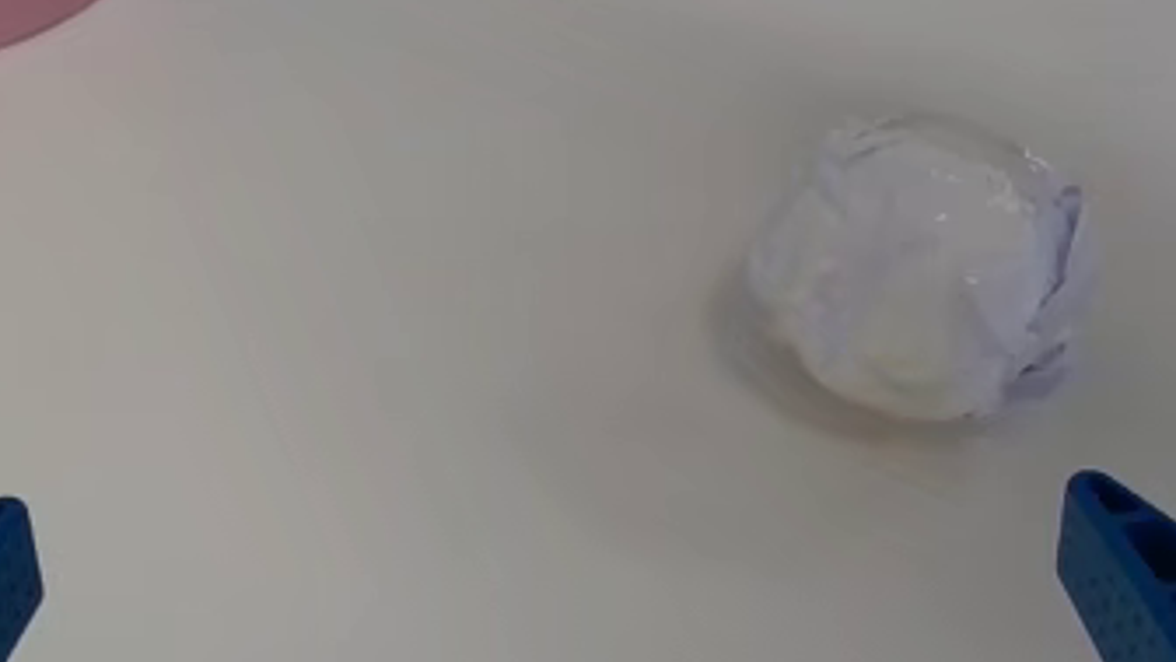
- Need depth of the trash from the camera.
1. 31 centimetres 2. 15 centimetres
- 1.
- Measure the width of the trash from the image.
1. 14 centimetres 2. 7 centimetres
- 2.
